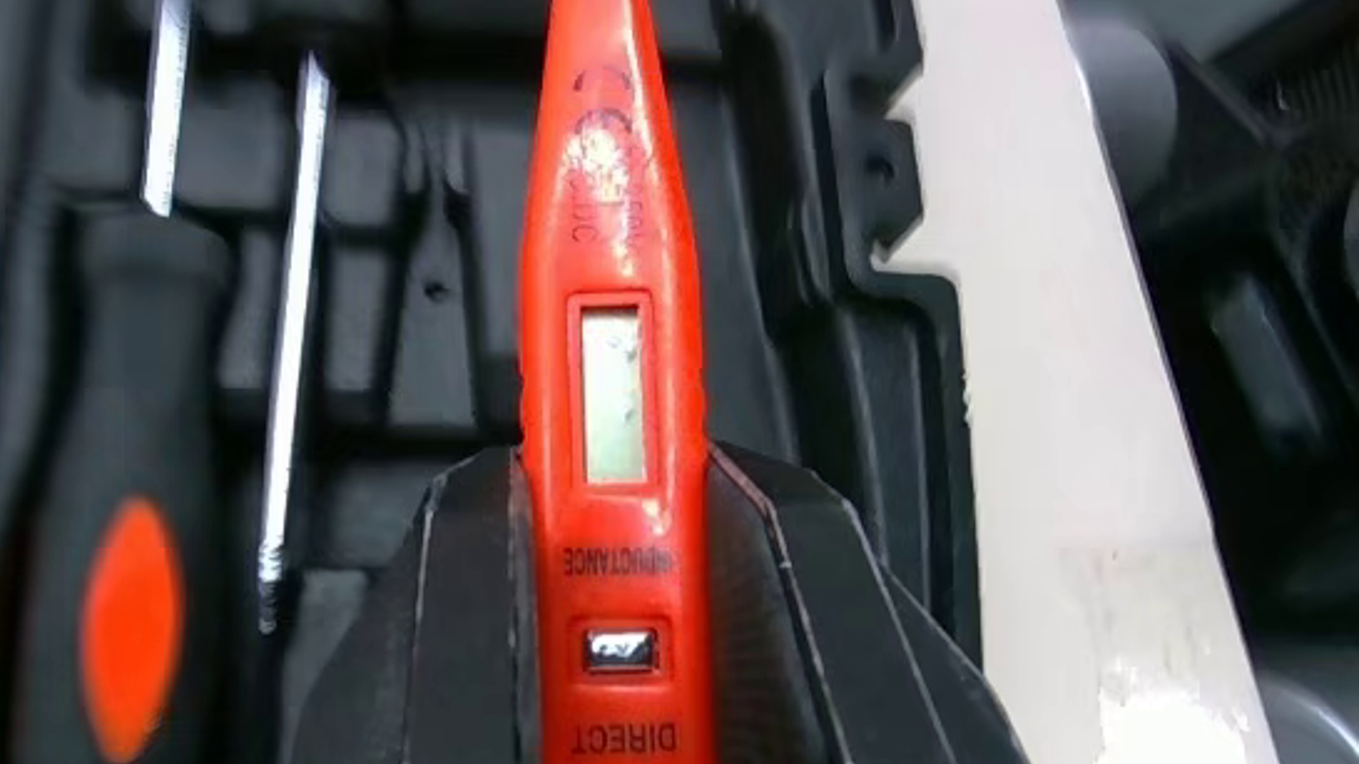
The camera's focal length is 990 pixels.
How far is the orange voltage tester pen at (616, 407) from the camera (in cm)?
9.1
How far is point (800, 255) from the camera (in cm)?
15.6
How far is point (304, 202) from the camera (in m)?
0.154
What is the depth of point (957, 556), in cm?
14.0
